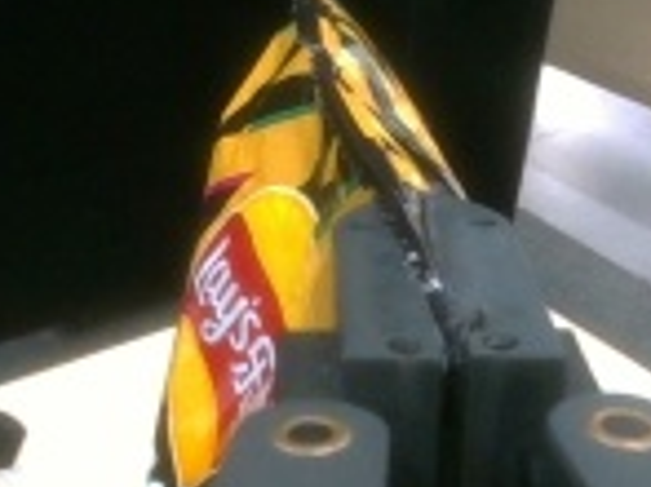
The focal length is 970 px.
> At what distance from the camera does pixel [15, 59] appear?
4.1 feet
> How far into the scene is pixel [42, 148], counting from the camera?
4.4 feet
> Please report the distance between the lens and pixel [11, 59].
4.1 feet
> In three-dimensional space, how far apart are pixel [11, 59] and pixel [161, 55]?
0.7 feet
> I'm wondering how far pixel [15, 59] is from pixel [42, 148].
0.4 feet
